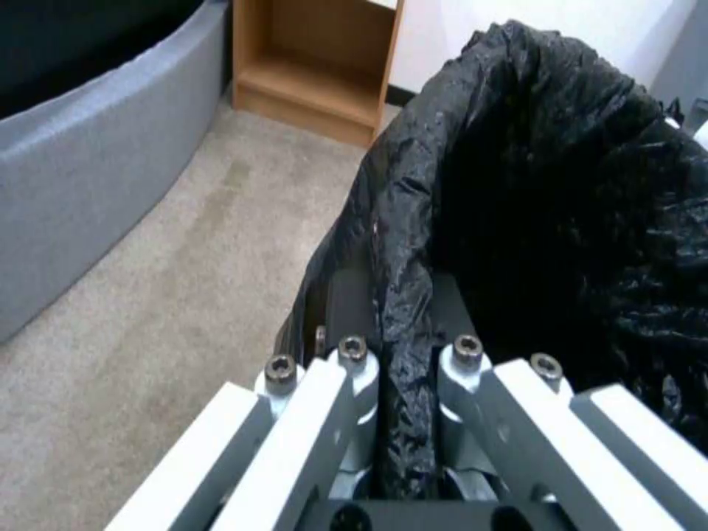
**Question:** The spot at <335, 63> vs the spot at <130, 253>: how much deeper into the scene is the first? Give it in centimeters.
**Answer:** Approximately 58.2 centimeters

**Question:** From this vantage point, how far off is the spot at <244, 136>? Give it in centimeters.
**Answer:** Approximately 89.5 centimeters

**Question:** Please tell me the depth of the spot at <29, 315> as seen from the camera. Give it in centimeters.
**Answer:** Approximately 46.8 centimeters

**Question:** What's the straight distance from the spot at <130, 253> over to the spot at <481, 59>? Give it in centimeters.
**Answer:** Approximately 60.2 centimeters

